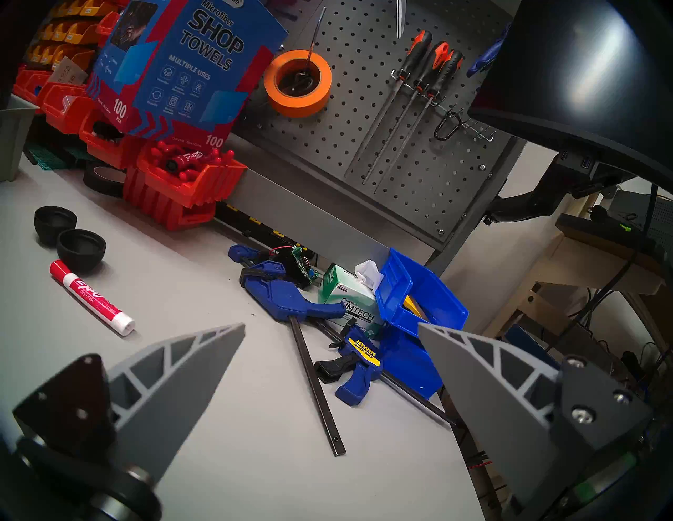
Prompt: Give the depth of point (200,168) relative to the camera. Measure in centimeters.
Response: That's 35.7 centimeters.

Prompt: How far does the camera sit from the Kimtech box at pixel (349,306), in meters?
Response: The camera is 0.452 meters from the Kimtech box at pixel (349,306).

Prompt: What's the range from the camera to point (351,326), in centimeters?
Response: I'd estimate 43.2 centimeters.

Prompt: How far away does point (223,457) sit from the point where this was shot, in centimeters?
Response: It's roughly 17.7 centimeters from the lens.

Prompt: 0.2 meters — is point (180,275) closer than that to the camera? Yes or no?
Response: no

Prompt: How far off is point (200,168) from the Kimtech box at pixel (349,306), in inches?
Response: Roughly 12.8 inches in a straight line.

